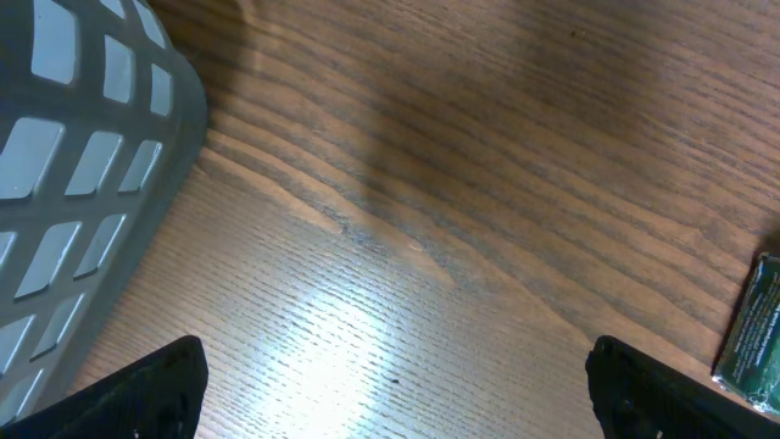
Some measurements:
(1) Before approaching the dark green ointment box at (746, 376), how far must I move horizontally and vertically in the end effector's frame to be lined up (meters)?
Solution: The sideways and vertical offset from the gripper's axis to the dark green ointment box at (746, 376) is 0.155 meters right and 0.064 meters down.
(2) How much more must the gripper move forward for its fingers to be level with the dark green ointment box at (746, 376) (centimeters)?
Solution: 5.3 centimeters.
